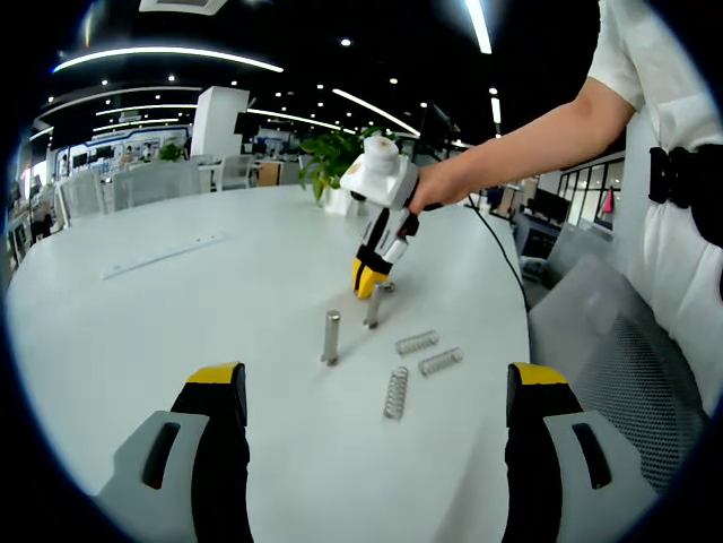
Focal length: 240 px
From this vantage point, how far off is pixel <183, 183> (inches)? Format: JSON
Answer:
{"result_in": 30.8}
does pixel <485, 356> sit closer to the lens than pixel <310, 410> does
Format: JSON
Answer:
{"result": false}
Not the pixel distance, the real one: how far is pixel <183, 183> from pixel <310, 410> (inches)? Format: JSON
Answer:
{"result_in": 43.8}
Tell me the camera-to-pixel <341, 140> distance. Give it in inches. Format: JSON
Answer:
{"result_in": 26.0}
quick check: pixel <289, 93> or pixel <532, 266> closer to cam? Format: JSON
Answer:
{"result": "pixel <532, 266>"}
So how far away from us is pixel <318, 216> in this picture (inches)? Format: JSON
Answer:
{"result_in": 27.2}
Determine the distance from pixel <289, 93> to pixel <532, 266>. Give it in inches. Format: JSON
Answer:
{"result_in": 249.2}
